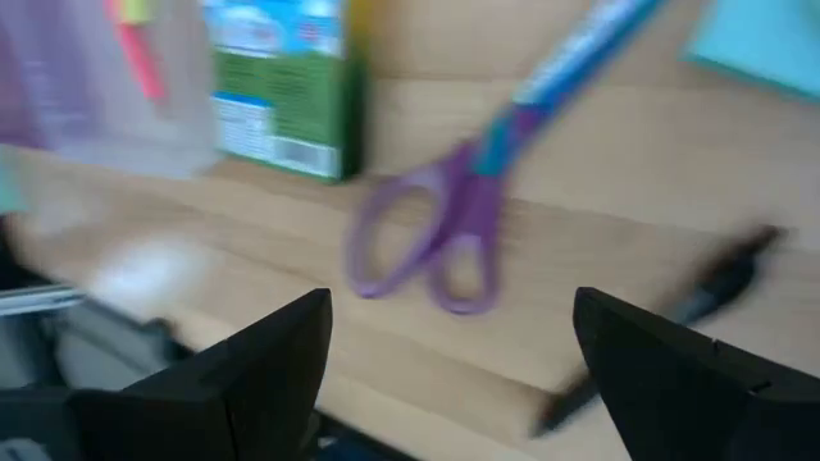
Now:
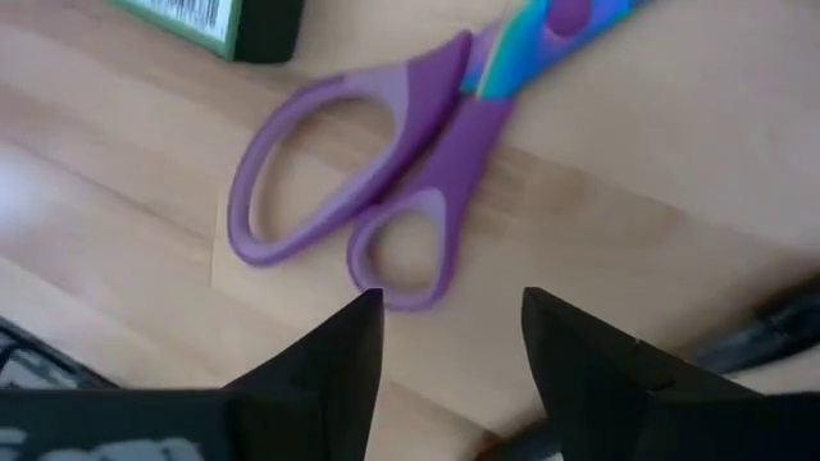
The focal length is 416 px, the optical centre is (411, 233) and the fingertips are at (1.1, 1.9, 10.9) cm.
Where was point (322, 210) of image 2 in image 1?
[404, 258]
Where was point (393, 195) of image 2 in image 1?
[446, 240]
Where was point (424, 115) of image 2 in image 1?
[452, 191]
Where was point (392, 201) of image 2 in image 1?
[447, 245]
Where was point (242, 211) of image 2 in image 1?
[355, 264]
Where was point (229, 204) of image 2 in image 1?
[345, 260]
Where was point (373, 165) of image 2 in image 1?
[429, 225]
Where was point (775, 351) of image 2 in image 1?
[716, 309]
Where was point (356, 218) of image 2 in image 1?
[426, 259]
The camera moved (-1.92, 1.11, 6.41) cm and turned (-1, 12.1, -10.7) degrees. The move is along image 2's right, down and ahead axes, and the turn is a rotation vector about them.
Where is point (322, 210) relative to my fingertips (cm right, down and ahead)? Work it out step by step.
Match in image 1: (404, 258)
Lens distortion: small
Corrected for the turn = (404, 258) rotated by (1, -12.1, 10.7) degrees = (311, 241)
Shift in y = 241 - 210 = 31 px
Pixels from centre = 241 - 233 = 8 px
Depth = (focal length × move down - pixels from centre × move ahead) / shift = (416 × 1.11 - 8 × 6.41) / 31 = (461.76 - 51.28) / 31 = 410.48 / 31 = 13.2 cm
Right of the camera = (x - centre x) × depth / focal length = (322 - 411) × 13.2 / 416 = -2.8 cm
Down from the camera = (y - centre y) × depth / focal length = (210 - 233) × 13.2 / 416 = -0.7 cm
From the fingertips = (right, down, depth) - fingertips = (-2.8, -0.7, 13.2) - (1.1, 1.9, 10.9) = (-3.9, -2.6, 2.3) cm
Between the fingers? no
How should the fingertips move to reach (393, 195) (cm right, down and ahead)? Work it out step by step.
Match in image 1: (446, 240)
Lens distortion: small
Corrected for the turn = (446, 240) rotated by (1, -12.1, 10.7) degrees = (357, 231)
Shift in x = 357 - 393 = -36 px
Pixels from centre = 357 - 411 = -54 px
Depth = (focal length × move right - pixels from centre × move ahead) / shift = (416 × (-1.92) - (-54) × 6.41) / (-36) = (-798.72 - (-346.14)) / (-36) = -452.58 / (-36) = 12.6 cm
Right of the camera = (x - centre x) × depth / focal length = (393 - 411) × 12.6 / 416 = -0.5 cm
Down from the camera = (y - centre y) × depth / focal length = (195 - 233) × 12.6 / 416 = -1.2 cm
From the fingertips = (right, down, depth) - fingertips = (-0.5, -1.2, 12.6) - (1.1, 1.9, 10.9) = (-1.6, -3.1, 1.7) cm
Between the fingers? no
